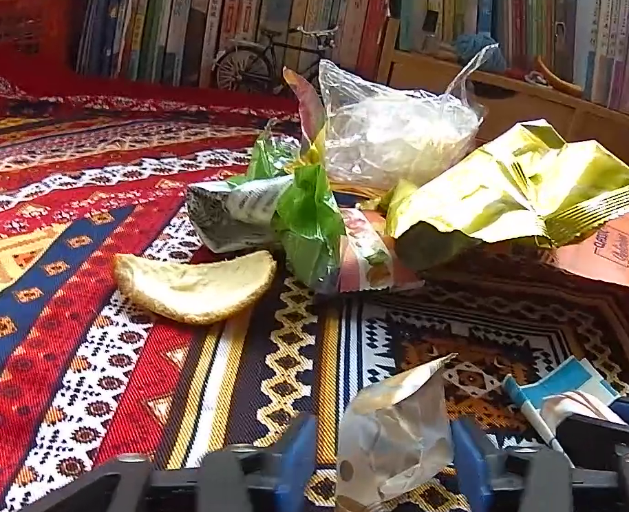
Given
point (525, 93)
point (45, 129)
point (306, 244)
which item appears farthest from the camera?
point (525, 93)

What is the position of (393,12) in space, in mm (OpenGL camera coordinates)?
(84, 288, -556)

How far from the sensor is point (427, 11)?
56.1 centimetres

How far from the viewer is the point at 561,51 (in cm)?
57.7

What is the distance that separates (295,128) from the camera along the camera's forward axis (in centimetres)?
49.3

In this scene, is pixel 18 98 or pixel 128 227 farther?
pixel 18 98

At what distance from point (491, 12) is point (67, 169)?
0.515 m

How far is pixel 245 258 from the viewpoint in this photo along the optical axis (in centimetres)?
23.1

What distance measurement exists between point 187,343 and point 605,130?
58.5 centimetres

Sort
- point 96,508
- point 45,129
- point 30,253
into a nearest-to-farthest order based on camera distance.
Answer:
point 96,508 < point 30,253 < point 45,129

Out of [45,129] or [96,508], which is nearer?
[96,508]

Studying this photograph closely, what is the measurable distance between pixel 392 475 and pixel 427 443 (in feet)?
0.044

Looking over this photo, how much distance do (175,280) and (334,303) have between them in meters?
0.073

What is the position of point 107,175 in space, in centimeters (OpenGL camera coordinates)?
(-14.5, 5.7, -33.5)

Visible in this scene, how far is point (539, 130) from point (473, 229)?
9.9 cm

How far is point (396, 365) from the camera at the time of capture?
0.672 ft

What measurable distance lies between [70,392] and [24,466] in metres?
0.036

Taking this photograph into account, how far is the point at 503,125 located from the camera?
56.7 centimetres

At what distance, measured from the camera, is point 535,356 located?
223mm

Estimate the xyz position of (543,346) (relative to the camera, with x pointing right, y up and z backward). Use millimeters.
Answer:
(110, -43, -230)

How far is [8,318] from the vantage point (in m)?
0.195

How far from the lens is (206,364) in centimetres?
19.1
